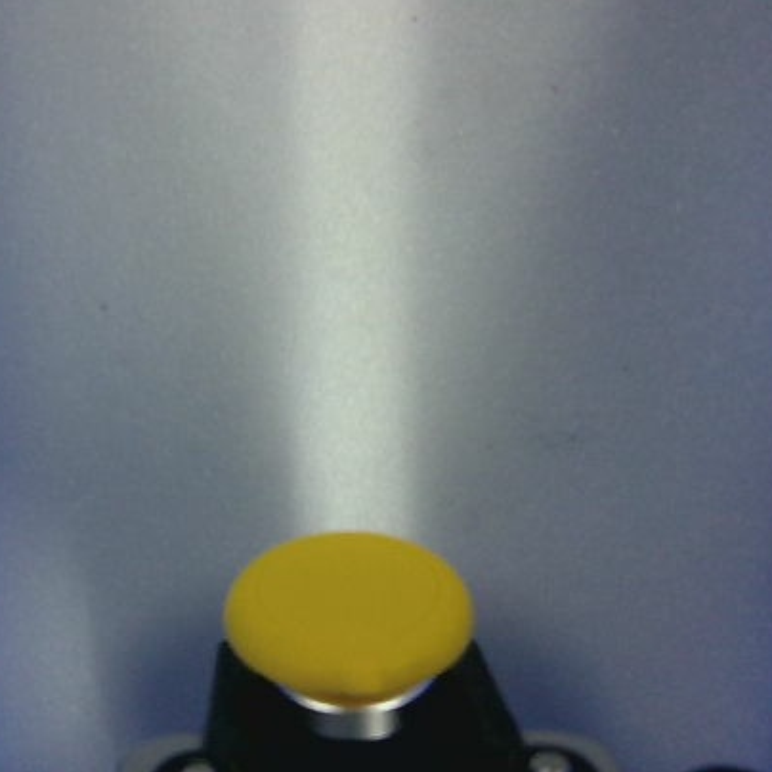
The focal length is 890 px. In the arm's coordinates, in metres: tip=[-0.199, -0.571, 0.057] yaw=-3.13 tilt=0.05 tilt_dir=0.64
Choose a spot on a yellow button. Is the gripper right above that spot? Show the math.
Yellow button: at (352, 614)
Where the gripper would land: (348, 696)
Offset right in the picture ≈ 0.001 m
Offset up in the picture ≈ 0.021 m
Picture right, in the arm's axes = (cos(yaw), sin(yaw)) = (cos(-3.13), sin(-3.13)) = (-1.000, -0.012)
Picture up, in the arm's axes = (-sin(yaw), cos(yaw)) = (0.012, -1.000)
Move = offset right × picture right + offset up × picture up = 0.001 × (-1.000, -0.012) + 0.021 × (0.012, -1.000) = (-0.001, -0.021) m
Goal = tip + move = (-0.199, -0.571) + (-0.001, -0.021) = (-0.200, -0.592) m
Distance to move = √((-0.001)² + (-0.021)²) = 0.021 m
Lined up (within 0.02 m)? 0.021 ≥ 0.02, so no
